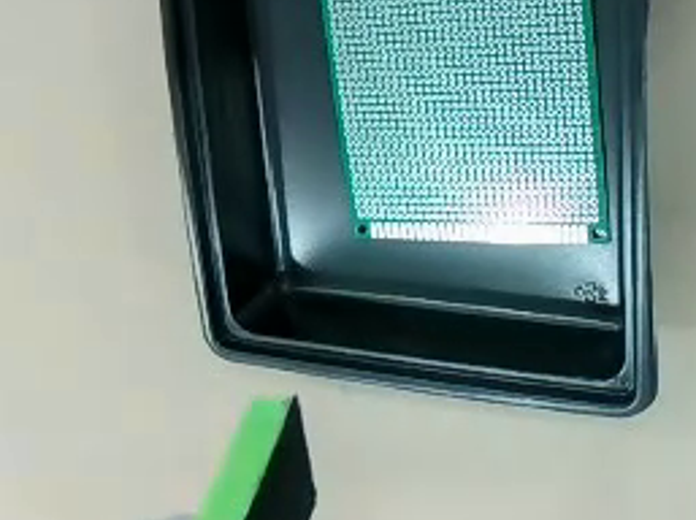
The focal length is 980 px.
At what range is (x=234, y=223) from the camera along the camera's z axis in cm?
29.8

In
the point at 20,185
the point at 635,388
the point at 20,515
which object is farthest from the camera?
the point at 20,515

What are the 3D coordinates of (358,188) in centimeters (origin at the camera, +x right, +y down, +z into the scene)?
(0.3, -2.2, 29.5)

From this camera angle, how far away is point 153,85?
0.322 metres

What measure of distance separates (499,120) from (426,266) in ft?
0.175

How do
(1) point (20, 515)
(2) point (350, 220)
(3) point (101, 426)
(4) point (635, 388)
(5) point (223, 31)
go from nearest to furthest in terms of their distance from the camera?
(4) point (635, 388) → (5) point (223, 31) → (2) point (350, 220) → (3) point (101, 426) → (1) point (20, 515)

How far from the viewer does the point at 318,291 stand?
0.314 m

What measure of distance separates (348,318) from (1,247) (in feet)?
0.568

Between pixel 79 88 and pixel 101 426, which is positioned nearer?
pixel 79 88

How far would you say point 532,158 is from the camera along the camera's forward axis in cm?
26.6

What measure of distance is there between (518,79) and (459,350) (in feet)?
0.254

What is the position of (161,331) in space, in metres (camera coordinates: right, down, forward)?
(-0.071, 0.027, 0.363)

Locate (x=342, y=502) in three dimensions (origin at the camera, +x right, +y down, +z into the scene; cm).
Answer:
(-0.4, 9.0, 35.5)

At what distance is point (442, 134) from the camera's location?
27.6cm

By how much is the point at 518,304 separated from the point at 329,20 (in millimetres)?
100

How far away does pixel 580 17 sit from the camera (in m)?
0.245

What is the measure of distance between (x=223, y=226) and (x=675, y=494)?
16.3 cm

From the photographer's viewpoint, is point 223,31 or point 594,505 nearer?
point 223,31

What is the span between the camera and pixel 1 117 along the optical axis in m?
0.363

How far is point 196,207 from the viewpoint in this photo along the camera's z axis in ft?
0.946

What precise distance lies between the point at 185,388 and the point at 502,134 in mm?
169

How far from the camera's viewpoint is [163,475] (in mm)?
396

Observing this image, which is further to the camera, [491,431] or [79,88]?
[79,88]
